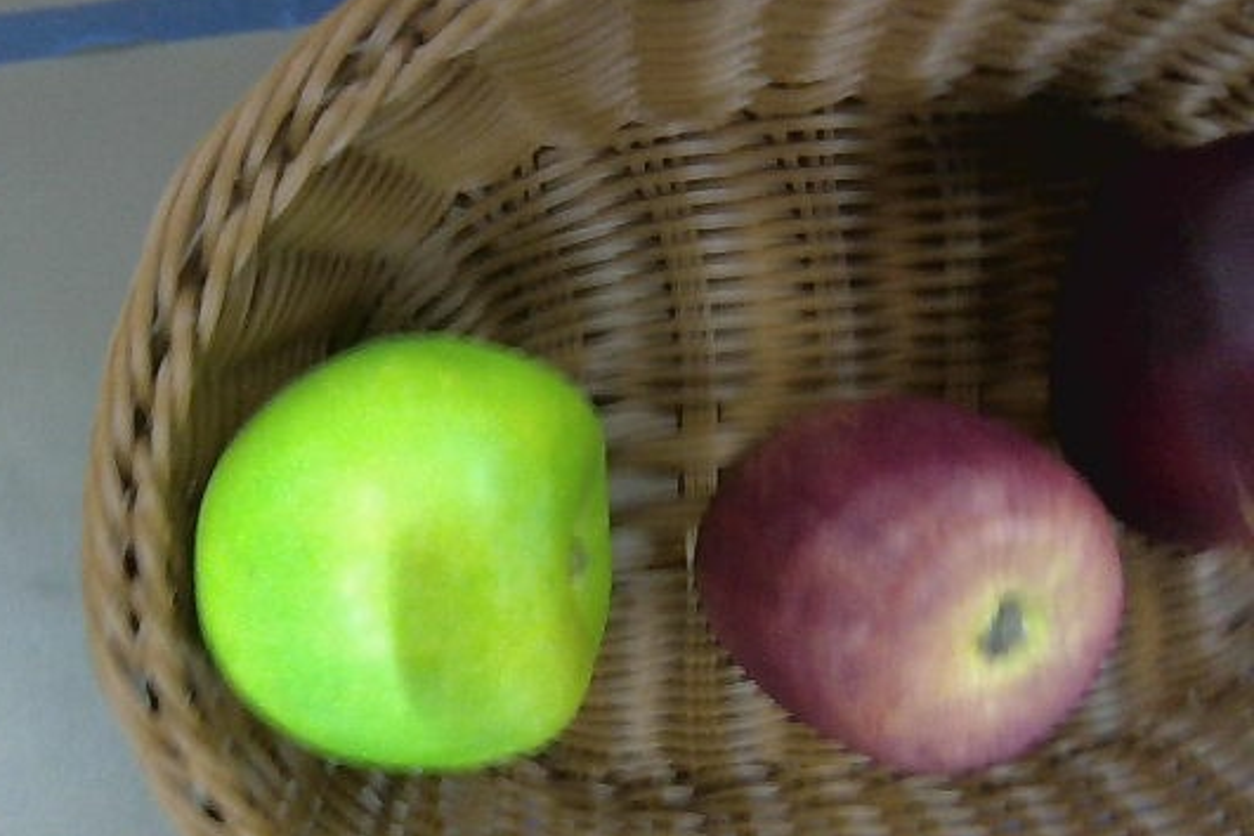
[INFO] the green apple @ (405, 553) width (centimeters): 7.9
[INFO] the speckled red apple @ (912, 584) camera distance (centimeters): 20.5
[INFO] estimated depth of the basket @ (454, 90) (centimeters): 19.4
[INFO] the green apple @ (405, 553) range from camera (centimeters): 18.8
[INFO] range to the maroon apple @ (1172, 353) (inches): 8.2
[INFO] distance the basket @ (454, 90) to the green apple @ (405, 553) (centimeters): 8.2
